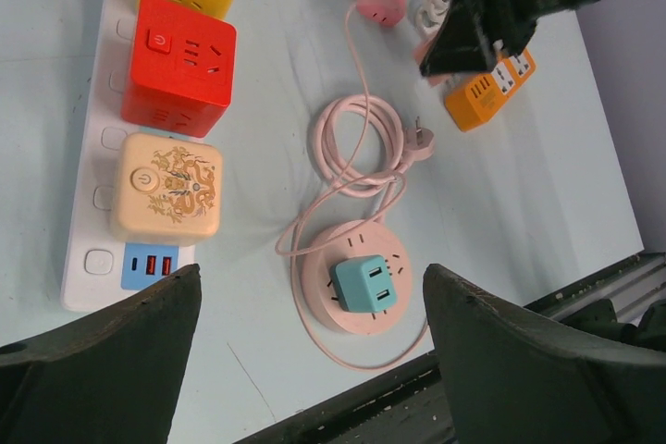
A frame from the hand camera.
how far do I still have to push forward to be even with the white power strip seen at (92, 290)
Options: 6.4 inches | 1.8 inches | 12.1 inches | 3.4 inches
1.8 inches
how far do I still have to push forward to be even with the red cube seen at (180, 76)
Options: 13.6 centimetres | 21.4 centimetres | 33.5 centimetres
13.6 centimetres
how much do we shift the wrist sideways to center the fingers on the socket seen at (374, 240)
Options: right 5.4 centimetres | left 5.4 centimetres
right 5.4 centimetres
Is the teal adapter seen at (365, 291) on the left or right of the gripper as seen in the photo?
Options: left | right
right
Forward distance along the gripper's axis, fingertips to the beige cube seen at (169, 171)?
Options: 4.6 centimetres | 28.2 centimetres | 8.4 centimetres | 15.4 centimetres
8.4 centimetres
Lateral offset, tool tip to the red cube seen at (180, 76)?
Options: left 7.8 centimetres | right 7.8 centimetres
left 7.8 centimetres
